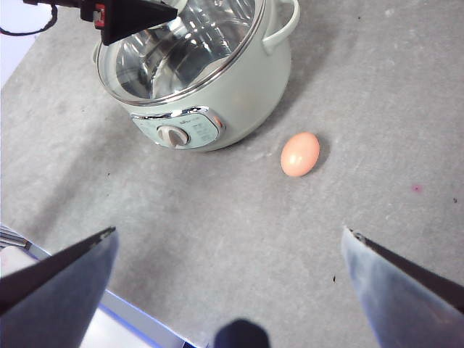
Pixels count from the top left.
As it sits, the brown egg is 34 millimetres tall.
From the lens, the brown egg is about 389 millimetres away.
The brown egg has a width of 44 millimetres.
